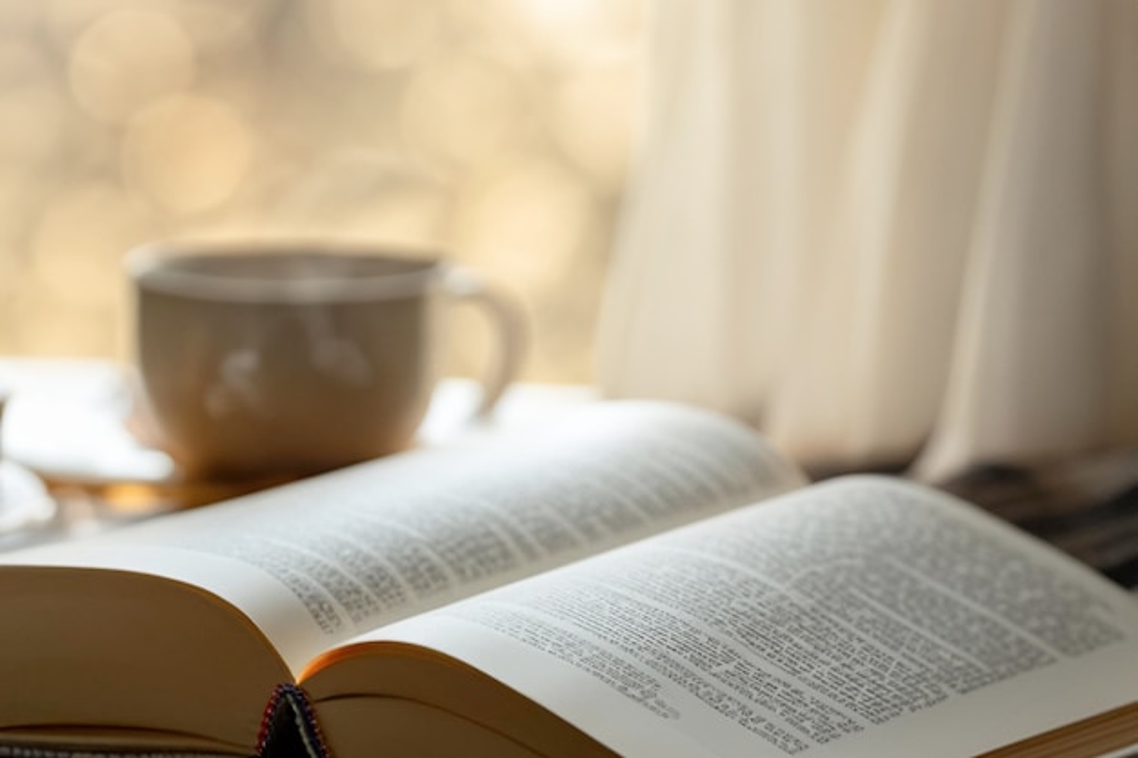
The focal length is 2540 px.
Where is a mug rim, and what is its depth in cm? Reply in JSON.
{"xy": [277, 288], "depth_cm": 80.9}
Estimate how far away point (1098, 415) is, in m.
0.839
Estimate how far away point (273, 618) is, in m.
0.599
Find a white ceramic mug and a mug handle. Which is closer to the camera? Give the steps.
White ceramic mug: at (299, 351), depth: about 73.7 cm
Mug handle: at (500, 328), depth: about 81.9 cm
Depths: 73.7 < 81.9
Closer to the camera: white ceramic mug
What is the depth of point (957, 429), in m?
0.840
